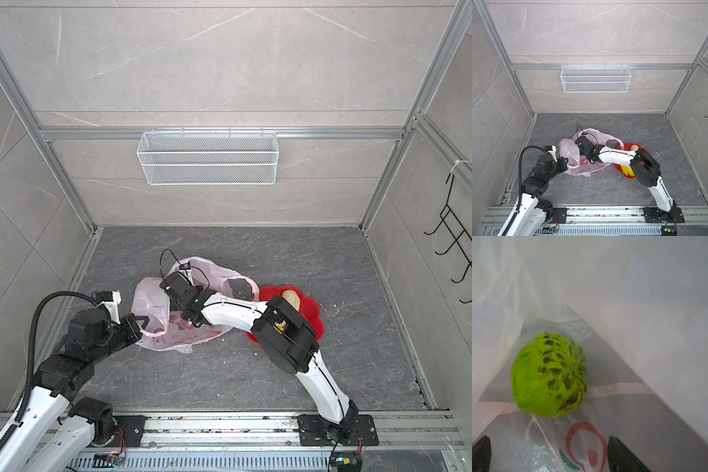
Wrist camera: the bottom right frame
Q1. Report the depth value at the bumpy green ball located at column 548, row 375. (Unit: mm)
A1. 120 millimeters

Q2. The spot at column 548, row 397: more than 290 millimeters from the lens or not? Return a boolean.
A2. false

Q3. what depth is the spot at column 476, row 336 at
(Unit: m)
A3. 0.199 meters

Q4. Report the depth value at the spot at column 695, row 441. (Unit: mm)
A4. 153 millimeters

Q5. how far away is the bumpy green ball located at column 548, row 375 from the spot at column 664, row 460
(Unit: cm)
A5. 12.0 centimeters

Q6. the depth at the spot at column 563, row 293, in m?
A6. 0.213 meters

